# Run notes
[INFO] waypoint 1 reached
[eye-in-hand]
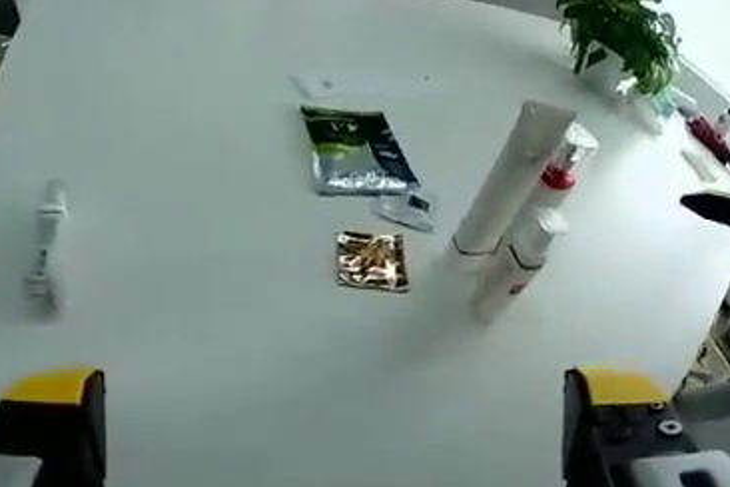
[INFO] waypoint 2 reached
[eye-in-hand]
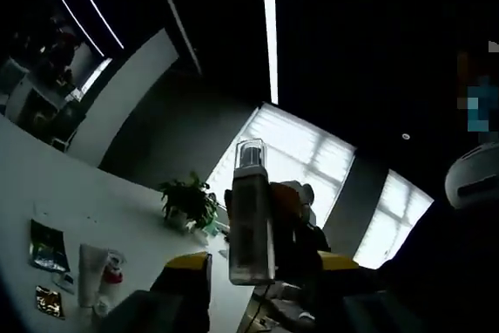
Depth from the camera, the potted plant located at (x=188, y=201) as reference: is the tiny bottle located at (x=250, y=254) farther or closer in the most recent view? closer
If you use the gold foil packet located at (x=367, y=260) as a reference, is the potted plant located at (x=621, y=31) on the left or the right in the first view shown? right
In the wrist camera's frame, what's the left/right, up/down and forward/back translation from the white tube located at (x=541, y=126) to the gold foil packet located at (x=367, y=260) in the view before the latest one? left by 123 mm, down by 111 mm, forward by 94 mm
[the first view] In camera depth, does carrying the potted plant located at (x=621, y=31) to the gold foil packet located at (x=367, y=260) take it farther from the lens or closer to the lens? closer
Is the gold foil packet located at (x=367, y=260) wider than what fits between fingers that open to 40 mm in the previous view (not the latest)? yes
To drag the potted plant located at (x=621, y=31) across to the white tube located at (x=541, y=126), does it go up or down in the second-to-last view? down
